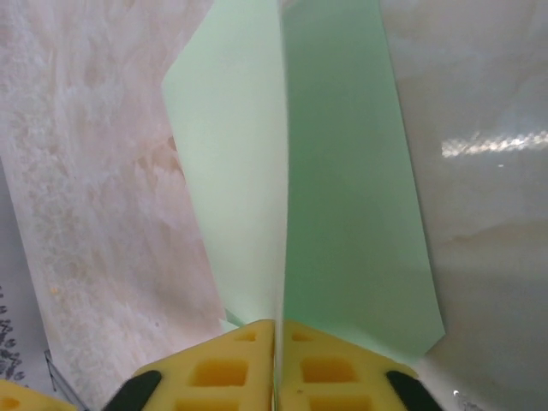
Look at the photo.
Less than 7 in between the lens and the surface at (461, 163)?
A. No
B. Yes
B
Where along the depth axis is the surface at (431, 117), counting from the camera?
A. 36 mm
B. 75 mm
B
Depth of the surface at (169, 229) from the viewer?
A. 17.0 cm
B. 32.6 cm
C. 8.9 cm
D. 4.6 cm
A
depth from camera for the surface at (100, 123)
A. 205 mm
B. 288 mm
A
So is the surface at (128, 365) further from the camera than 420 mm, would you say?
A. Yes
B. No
B
